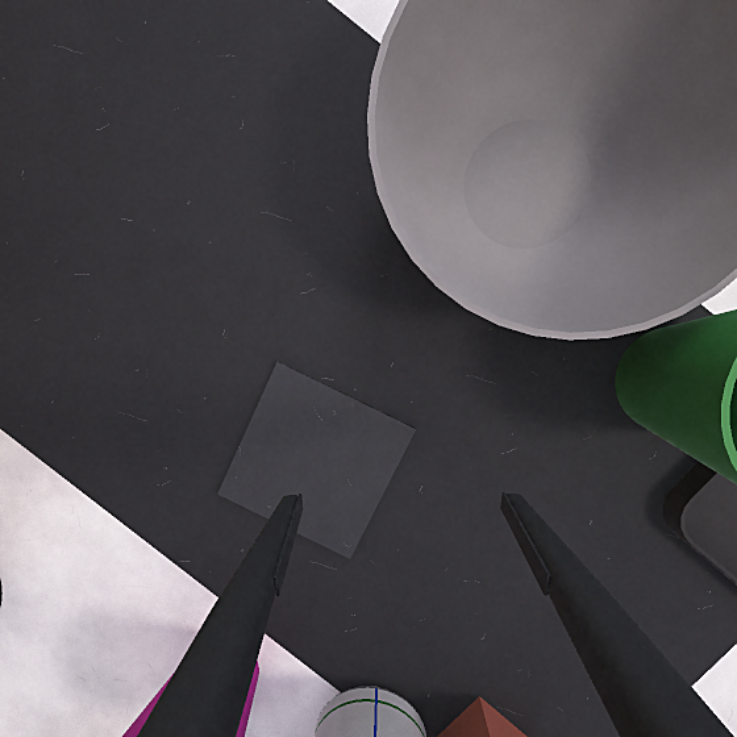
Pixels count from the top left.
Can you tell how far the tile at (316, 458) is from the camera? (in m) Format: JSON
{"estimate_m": 0.212}
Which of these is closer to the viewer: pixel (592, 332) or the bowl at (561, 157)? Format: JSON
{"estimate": "pixel (592, 332)"}
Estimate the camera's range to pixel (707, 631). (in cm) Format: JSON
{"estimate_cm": 21.2}
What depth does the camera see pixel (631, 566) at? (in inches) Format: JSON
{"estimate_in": 8.3}
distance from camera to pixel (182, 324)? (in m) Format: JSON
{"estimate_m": 0.212}
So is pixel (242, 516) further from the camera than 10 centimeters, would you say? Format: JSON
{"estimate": true}
